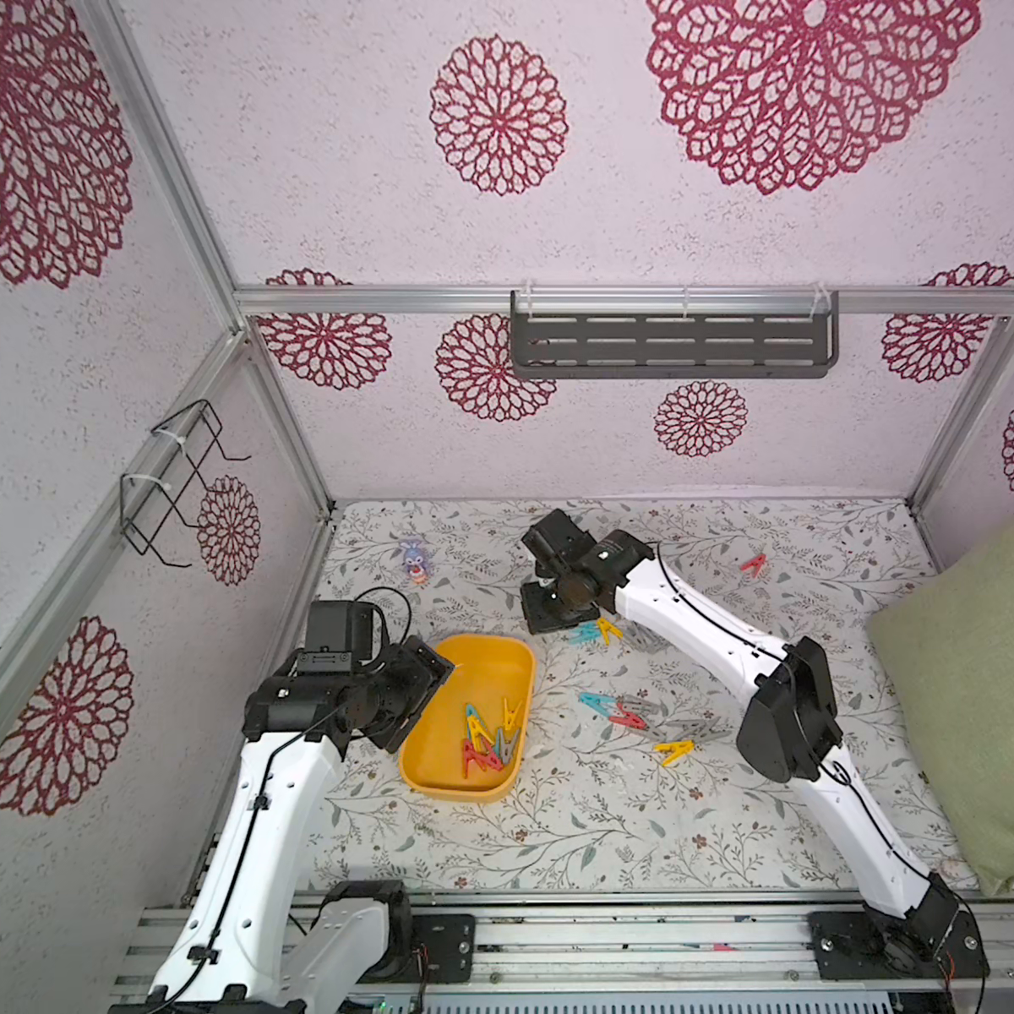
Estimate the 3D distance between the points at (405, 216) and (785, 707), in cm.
80.8
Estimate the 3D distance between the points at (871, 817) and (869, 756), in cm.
30.8
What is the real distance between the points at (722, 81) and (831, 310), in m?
0.336
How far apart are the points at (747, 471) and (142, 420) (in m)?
0.983
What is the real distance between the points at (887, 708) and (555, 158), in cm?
91.6
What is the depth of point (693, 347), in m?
0.953
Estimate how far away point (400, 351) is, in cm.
103.4
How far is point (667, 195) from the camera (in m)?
0.859
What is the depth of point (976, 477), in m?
1.120
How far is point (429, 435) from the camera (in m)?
1.162
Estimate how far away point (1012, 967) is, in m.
0.742
